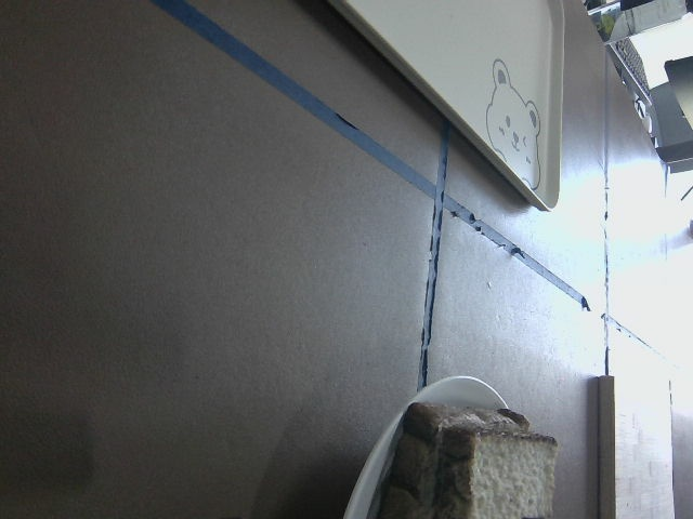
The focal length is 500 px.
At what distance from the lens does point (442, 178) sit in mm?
346

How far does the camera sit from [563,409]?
48.6 cm

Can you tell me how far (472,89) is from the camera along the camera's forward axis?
38.5cm

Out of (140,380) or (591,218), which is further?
(591,218)

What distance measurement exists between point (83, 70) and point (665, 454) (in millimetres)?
887

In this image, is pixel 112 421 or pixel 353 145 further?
pixel 353 145

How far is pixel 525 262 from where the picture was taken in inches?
17.43

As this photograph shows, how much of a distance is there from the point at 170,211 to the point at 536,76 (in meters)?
0.43

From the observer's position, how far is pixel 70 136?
0.546ft

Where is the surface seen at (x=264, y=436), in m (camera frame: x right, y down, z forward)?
(-0.035, 0.074, 0.215)

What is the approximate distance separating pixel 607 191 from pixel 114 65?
655mm

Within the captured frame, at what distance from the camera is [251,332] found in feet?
0.71

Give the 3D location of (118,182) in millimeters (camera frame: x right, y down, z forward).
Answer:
(-80, -28, 177)

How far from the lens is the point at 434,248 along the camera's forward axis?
0.33 meters

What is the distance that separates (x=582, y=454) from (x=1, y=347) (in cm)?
53.1

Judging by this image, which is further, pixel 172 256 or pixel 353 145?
pixel 353 145

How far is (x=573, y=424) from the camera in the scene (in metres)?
0.50

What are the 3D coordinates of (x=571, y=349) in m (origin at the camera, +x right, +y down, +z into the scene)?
(0.229, 0.090, 0.515)

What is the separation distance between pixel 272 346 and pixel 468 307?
0.18m

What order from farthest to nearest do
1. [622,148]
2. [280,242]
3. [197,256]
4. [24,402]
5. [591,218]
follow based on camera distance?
[622,148] > [591,218] > [280,242] > [197,256] > [24,402]

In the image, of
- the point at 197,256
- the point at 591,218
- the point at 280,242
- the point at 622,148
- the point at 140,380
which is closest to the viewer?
the point at 140,380

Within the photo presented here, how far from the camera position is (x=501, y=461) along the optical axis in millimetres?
234

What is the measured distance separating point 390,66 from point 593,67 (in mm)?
489
